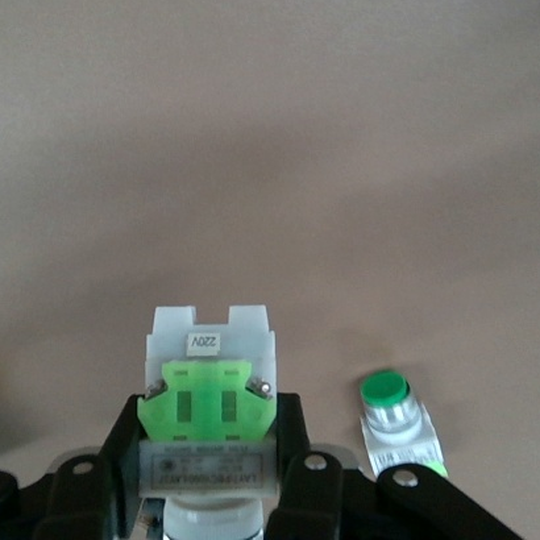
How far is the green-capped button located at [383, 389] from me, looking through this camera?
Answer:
approx. 26.6 cm
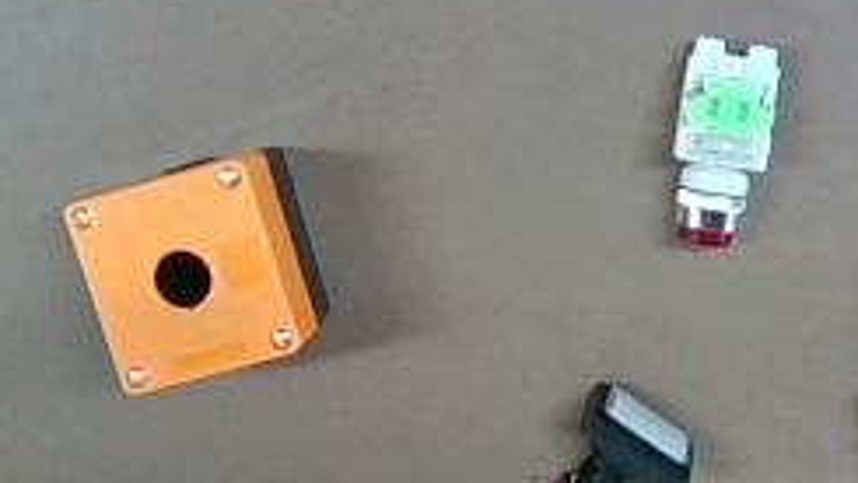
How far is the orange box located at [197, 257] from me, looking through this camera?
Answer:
approx. 50.8 cm
